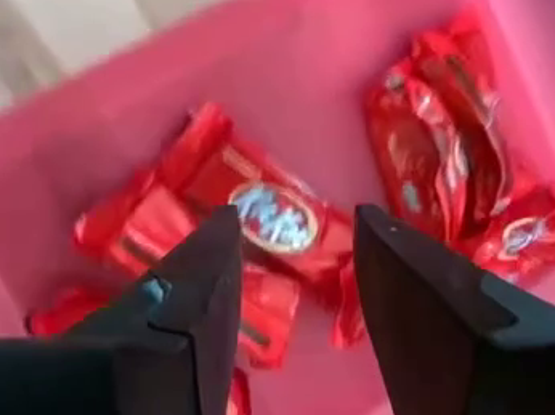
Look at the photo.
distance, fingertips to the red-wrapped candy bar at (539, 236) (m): 0.16
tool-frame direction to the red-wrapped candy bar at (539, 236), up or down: down
